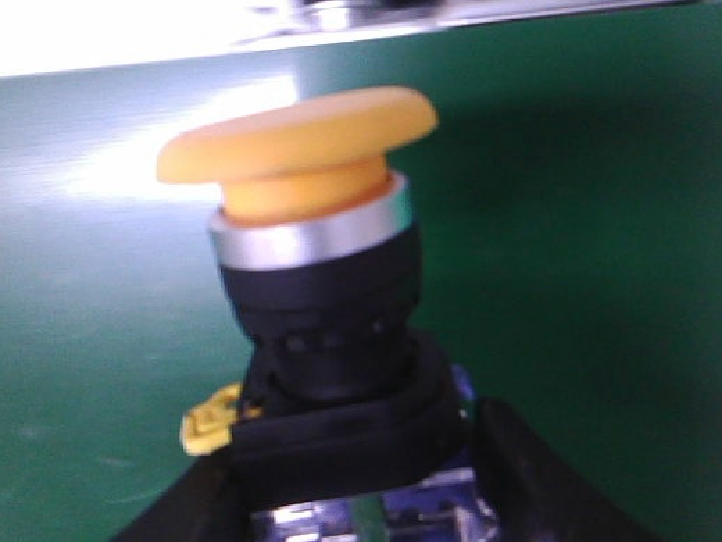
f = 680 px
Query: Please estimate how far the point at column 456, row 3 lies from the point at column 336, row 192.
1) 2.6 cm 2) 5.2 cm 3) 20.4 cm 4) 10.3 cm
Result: 4)
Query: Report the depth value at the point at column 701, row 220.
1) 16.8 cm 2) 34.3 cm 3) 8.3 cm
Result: 1)
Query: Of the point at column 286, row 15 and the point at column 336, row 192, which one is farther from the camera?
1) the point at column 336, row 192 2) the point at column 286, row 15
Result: 2)
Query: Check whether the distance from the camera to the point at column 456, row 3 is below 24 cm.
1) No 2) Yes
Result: 2)
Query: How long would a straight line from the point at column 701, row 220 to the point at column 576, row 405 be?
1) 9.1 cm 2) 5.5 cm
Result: 2)
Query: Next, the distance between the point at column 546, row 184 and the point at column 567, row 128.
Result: 1.4 cm
